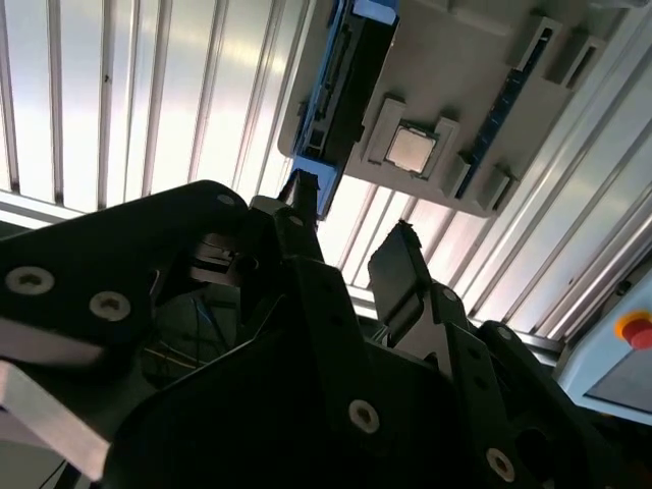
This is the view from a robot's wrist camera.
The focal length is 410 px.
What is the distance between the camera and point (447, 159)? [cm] 34.4 cm
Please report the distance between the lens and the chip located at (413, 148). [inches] 13.1 in
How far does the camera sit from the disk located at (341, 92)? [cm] 17.9 cm
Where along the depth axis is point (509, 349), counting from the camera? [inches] 4.2 in
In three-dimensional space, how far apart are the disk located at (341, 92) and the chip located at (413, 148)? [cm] 16.8 cm
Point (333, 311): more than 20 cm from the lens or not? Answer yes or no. no
